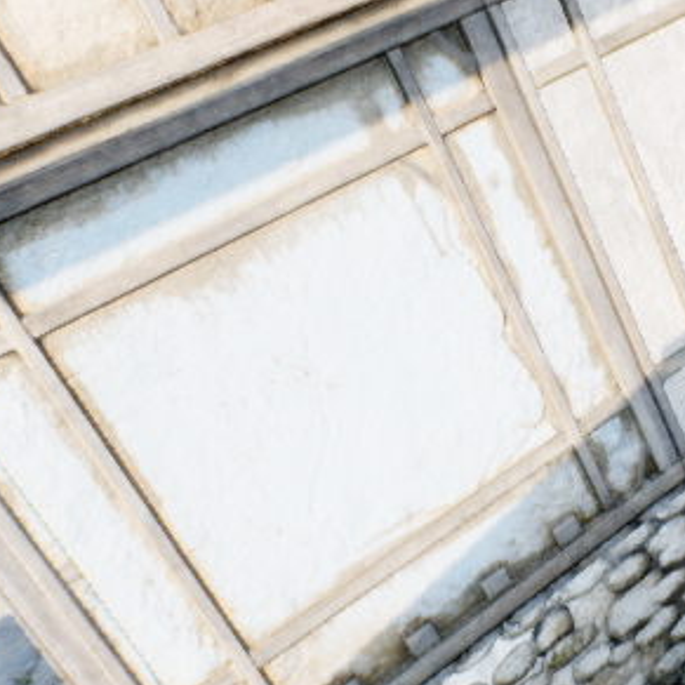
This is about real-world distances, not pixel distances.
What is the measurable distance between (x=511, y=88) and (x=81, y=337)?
2.31 metres

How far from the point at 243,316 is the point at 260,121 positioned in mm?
880

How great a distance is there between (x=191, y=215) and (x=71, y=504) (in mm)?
1325

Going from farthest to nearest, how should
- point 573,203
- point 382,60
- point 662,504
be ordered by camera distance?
point 662,504
point 573,203
point 382,60

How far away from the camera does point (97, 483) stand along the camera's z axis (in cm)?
353

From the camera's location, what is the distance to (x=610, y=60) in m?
3.83

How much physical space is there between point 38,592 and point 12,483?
478 mm

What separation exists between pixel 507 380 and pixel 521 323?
0.31 m

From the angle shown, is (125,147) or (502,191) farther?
(502,191)

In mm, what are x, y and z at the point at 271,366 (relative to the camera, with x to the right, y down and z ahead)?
(-289, 98, 3629)

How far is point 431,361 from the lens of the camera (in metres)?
3.80

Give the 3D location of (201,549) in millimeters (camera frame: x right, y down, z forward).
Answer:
(-593, 926, 3656)

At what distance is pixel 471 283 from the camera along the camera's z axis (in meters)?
3.80

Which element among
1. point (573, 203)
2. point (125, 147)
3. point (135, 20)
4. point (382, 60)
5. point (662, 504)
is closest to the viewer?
point (135, 20)

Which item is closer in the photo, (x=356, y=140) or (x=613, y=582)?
(x=356, y=140)

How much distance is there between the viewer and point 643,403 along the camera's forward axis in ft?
13.4

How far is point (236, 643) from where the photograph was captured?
12.1 feet

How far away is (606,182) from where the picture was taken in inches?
154

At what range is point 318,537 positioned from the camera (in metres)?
3.78

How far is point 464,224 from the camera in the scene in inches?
148

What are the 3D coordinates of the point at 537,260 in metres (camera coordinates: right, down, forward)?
(1.05, -0.45, 3.87)

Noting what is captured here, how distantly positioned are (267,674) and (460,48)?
3171mm
